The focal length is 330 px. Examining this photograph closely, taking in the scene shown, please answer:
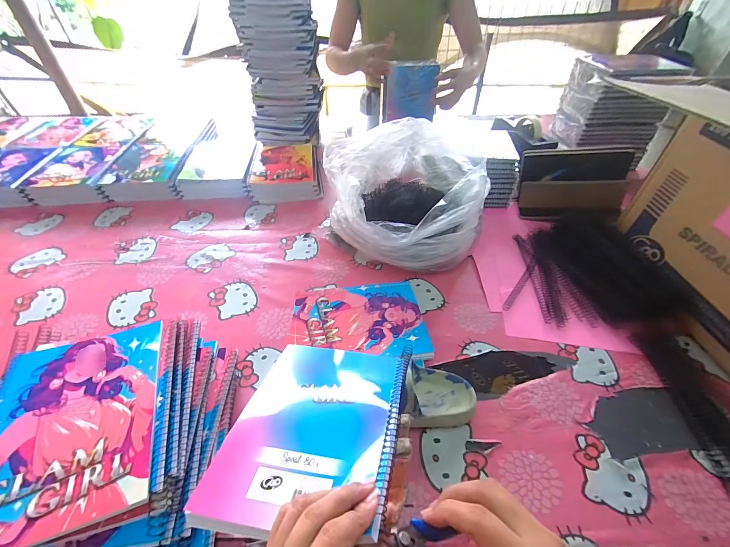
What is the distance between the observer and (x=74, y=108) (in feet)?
4.533

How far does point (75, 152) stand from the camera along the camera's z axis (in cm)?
85.0

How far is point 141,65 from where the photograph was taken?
78.67 inches

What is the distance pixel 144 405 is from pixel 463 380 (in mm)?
369

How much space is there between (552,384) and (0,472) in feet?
1.954

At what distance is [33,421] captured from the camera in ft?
1.034

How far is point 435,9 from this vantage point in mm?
1112

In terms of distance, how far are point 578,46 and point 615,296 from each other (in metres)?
1.667

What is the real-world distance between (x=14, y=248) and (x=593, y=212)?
3.792 ft

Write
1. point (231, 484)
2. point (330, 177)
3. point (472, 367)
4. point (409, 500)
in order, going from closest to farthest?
point (231, 484) < point (409, 500) < point (472, 367) < point (330, 177)

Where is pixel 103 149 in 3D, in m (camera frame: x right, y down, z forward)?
(-0.694, -0.330, 0.880)

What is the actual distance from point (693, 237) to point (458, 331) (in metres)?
0.386

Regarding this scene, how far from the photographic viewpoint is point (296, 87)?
897 mm

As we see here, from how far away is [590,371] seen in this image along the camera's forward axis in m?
0.476

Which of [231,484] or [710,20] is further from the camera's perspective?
[710,20]

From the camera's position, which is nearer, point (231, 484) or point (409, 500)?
point (231, 484)

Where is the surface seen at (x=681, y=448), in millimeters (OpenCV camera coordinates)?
(381, 210, 399)

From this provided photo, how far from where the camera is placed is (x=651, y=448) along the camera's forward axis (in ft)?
1.314

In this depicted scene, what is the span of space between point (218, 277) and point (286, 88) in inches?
23.23

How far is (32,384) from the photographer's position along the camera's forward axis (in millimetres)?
341

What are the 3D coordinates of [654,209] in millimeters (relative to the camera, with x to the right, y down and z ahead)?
(499, -110, 572)

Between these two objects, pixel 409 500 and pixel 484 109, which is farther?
pixel 484 109

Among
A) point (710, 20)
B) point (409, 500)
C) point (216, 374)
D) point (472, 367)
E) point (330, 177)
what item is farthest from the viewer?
point (710, 20)
